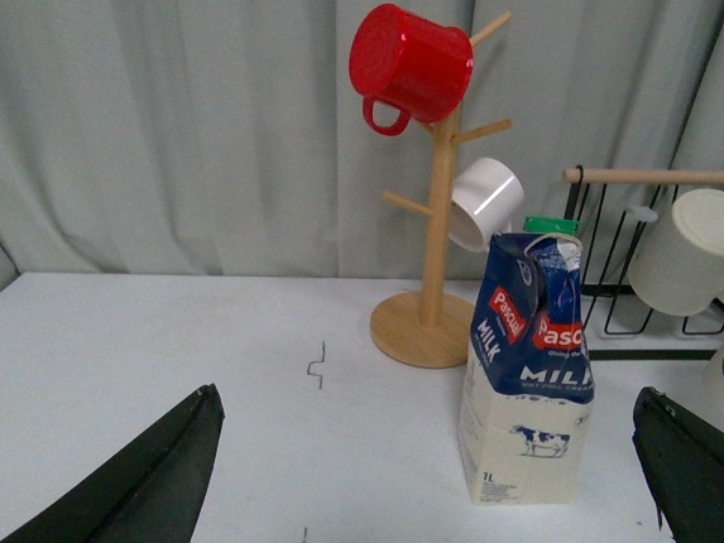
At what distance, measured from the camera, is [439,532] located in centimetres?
33.8

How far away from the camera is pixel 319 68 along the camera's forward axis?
0.480 metres

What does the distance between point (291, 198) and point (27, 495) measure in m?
0.350

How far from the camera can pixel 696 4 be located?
1.456 feet

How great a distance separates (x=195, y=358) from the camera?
498 millimetres

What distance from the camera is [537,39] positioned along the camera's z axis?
456mm

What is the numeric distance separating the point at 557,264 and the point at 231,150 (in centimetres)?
36.4

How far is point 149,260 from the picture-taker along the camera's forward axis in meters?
0.613

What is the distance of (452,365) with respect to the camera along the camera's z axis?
1.578ft

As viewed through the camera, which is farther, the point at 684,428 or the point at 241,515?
the point at 241,515

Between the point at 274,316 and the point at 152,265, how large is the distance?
0.588 ft

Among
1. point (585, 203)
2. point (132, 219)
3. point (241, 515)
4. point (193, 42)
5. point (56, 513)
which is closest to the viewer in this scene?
point (56, 513)

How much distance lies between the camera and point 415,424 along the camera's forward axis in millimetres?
423

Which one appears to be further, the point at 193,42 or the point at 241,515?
the point at 193,42

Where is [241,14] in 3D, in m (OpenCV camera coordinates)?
(-0.105, -0.226, 0.449)

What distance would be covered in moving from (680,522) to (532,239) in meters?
0.217

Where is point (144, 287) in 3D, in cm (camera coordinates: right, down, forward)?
(-26.1, 1.9, 60.9)

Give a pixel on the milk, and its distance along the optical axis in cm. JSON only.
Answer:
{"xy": [531, 376], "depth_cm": 29.5}
